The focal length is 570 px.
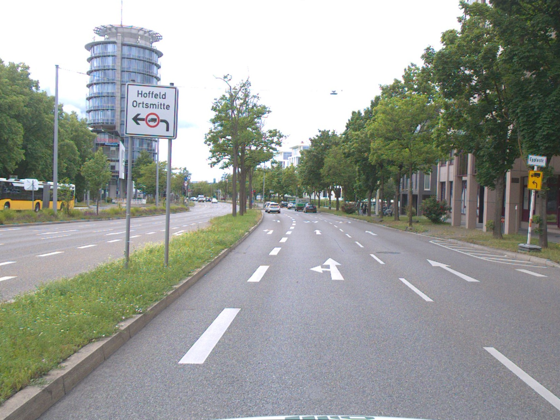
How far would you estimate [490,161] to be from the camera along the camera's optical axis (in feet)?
80.8

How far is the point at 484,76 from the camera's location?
21431 millimetres

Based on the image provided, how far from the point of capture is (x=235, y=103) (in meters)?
45.1

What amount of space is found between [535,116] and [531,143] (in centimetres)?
93

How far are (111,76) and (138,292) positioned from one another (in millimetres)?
4777

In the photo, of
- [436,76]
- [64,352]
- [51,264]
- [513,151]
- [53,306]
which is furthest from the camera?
[513,151]

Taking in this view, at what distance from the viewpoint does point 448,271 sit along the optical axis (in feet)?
43.9

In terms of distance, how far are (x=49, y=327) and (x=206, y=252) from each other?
29.8 feet

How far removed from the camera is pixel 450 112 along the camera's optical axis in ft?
79.6

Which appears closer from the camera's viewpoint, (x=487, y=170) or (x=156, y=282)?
(x=156, y=282)

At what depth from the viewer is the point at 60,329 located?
5.54m

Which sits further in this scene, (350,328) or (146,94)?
(146,94)

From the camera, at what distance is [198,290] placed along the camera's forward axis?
34.6 feet

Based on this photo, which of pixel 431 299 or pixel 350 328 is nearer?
pixel 350 328

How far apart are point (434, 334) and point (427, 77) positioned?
1873cm

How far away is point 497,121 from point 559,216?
39.7ft

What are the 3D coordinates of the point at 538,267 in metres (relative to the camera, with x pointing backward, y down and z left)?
(-14.38, 1.41, -6.68)

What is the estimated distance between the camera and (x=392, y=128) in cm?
3717

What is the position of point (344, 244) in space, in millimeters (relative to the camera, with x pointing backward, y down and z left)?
(-22698, 1305, -2616)

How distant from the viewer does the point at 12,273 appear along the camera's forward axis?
40.1 feet

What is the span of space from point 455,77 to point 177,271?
15.4m

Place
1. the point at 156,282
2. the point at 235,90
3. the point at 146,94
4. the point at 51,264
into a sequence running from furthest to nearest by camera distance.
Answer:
the point at 235,90 → the point at 51,264 → the point at 146,94 → the point at 156,282

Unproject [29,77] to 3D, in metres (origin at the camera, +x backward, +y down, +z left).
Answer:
(-62.71, -13.76, 27.29)
